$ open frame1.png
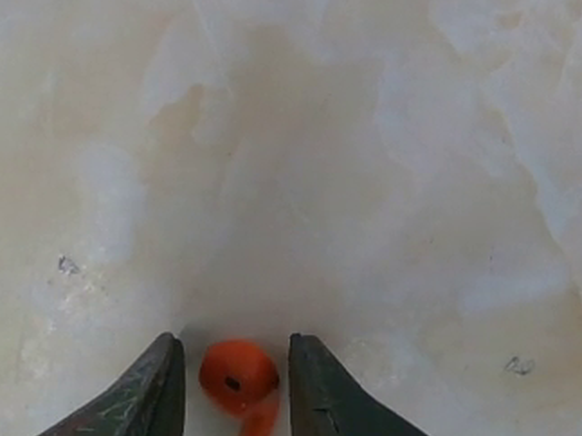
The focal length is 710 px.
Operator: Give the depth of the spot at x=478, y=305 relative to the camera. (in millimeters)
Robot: The spot at x=478, y=305 sits 155 millimeters from the camera.
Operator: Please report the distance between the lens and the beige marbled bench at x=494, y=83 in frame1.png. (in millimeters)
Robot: From where the picture was taken, the beige marbled bench at x=494, y=83 in frame1.png is about 151 millimeters away.
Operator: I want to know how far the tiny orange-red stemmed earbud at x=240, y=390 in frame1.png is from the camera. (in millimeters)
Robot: The distance between the lens and the tiny orange-red stemmed earbud at x=240, y=390 in frame1.png is 149 millimeters.
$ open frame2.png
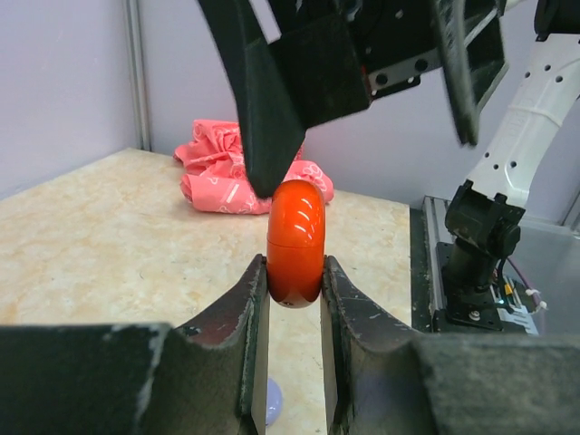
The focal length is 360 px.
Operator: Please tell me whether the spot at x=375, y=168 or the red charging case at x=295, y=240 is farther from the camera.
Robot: Between the spot at x=375, y=168 and the red charging case at x=295, y=240, the one lying at greater depth is the spot at x=375, y=168.
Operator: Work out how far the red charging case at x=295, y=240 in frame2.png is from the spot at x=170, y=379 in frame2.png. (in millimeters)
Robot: A straight line from the red charging case at x=295, y=240 in frame2.png to the spot at x=170, y=379 in frame2.png would be 77 millimeters long.
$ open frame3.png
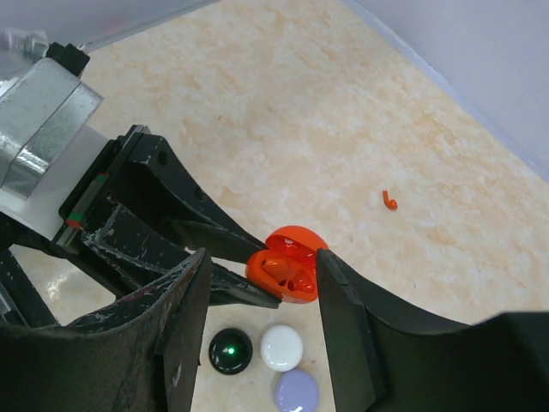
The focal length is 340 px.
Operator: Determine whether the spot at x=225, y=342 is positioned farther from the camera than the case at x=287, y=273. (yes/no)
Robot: yes
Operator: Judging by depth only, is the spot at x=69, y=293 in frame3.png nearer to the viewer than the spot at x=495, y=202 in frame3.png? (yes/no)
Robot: yes
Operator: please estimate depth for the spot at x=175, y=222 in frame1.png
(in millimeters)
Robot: From the lens, the spot at x=175, y=222 in frame1.png is about 147 millimeters away.
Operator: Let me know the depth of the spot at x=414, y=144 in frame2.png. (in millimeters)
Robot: The distance between the lens and the spot at x=414, y=144 in frame2.png is 768 millimeters.
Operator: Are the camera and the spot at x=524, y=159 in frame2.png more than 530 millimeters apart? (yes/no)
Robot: no
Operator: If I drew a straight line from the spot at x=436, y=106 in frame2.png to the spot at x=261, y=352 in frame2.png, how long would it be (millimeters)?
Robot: The distance from the spot at x=436, y=106 in frame2.png to the spot at x=261, y=352 in frame2.png is 739 millimeters.
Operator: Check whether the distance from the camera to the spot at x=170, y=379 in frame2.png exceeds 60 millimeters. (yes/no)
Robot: no
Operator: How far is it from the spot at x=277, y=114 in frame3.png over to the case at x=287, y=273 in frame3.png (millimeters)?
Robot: The distance of the spot at x=277, y=114 in frame3.png from the case at x=287, y=273 in frame3.png is about 379 millimeters.
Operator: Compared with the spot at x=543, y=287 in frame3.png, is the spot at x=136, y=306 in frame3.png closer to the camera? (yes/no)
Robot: yes
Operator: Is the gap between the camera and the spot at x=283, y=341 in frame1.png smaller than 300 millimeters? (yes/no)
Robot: yes
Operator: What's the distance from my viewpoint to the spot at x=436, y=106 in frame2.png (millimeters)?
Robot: The spot at x=436, y=106 in frame2.png lies at roughly 722 millimeters from the camera.
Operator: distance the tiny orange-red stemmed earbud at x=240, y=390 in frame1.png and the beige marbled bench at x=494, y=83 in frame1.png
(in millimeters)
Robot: The distance from the tiny orange-red stemmed earbud at x=240, y=390 in frame1.png to the beige marbled bench at x=494, y=83 in frame1.png is 84 millimeters.
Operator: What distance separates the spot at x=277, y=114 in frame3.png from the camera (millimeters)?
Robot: The depth at the spot at x=277, y=114 in frame3.png is 532 millimeters.
